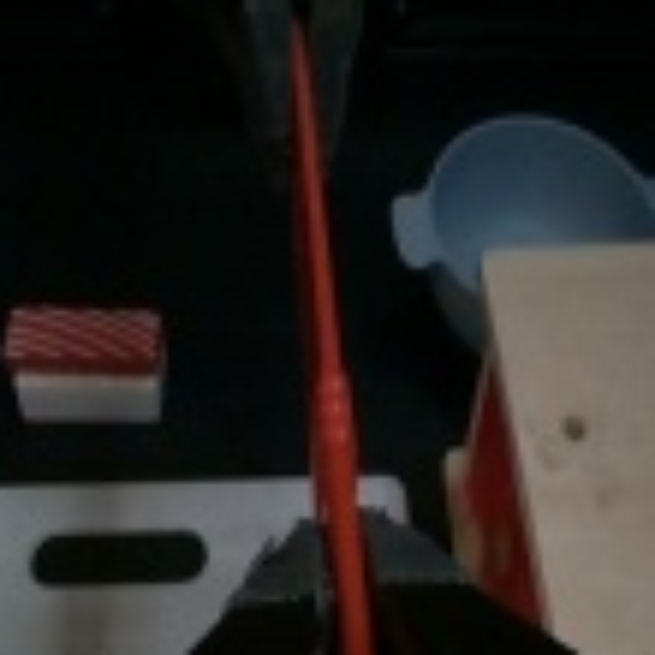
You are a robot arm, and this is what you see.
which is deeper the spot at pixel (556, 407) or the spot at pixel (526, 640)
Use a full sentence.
Out of the spot at pixel (556, 407) and the spot at pixel (526, 640), the one further from the camera is the spot at pixel (556, 407).
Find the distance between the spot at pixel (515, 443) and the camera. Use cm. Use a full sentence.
Along the camera's viewing axis, the spot at pixel (515, 443) is 30.8 centimetres out.
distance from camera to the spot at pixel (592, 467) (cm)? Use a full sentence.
The camera's distance to the spot at pixel (592, 467) comes out to 30.3 centimetres.
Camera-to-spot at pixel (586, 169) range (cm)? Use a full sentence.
The camera is separated from the spot at pixel (586, 169) by 48.4 centimetres.
